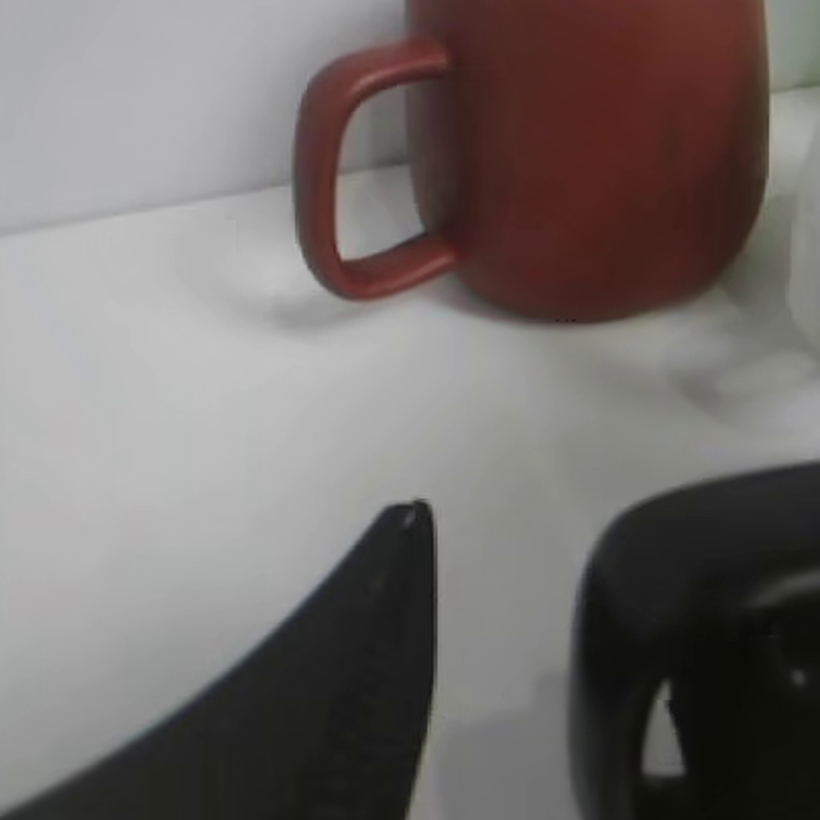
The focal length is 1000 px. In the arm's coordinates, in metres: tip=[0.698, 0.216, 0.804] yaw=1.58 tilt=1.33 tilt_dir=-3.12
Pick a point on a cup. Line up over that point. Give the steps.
Cup: at (582, 55)
Going straight down, the gripper lands at: (557, 796)
Error right in the image ≈ 0.009 m
Error up in the image ≈ 0.115 m
Image right, in the arm's axes = (cos(yaw), sin(yaw)) = (cos(1.58), sin(1.58)) = (-0.009, 1.000)
Image up, in the arm's axes = (-sin(yaw), cos(yaw)) = (-1.000, -0.009)
Move = error right × image right + error up × image up = 0.009 × (-0.009, 1.000) + 0.115 × (-1.000, -0.009) = (-0.115, 0.008) m
Goal = tip + move = (0.698, 0.216) + (-0.115, 0.008) = (0.583, 0.224) m
Length of the move = √((-0.115)² + 0.008²) = 0.115 m
Lined up already (within 0.02 m)? 0.115 ≥ 0.02, so no
